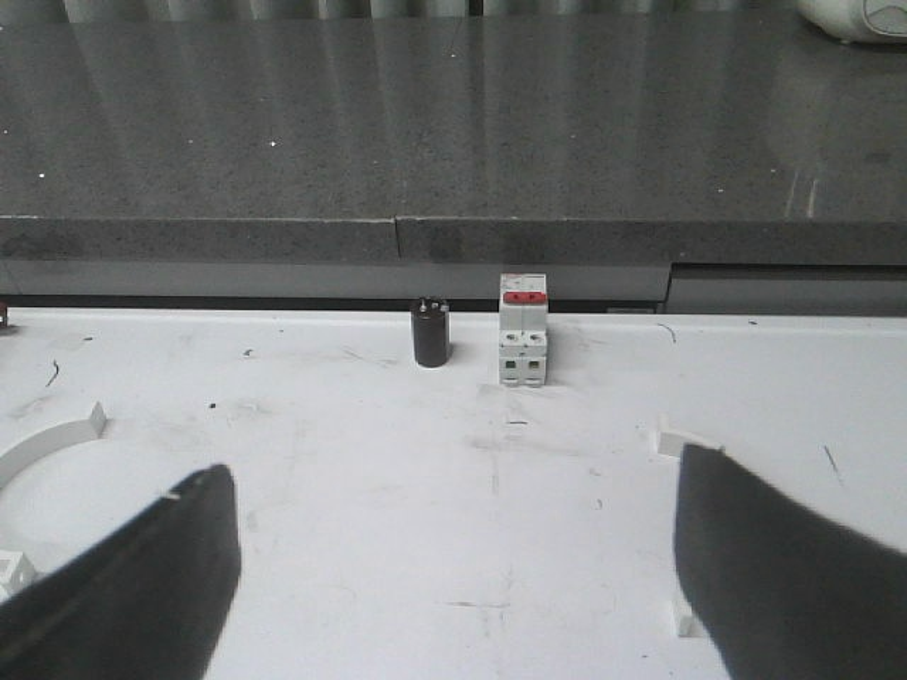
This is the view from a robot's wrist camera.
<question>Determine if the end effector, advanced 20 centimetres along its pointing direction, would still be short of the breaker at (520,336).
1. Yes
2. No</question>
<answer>1. Yes</answer>
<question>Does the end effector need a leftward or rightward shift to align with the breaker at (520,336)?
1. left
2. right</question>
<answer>2. right</answer>
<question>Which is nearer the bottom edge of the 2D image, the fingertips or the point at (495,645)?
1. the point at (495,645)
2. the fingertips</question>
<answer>1. the point at (495,645)</answer>
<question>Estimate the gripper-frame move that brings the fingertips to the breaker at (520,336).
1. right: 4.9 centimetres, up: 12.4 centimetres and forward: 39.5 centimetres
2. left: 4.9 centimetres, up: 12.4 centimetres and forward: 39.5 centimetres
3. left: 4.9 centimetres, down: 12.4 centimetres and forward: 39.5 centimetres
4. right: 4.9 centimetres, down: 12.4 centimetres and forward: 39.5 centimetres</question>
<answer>4. right: 4.9 centimetres, down: 12.4 centimetres and forward: 39.5 centimetres</answer>
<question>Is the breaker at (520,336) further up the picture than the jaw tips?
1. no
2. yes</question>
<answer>2. yes</answer>
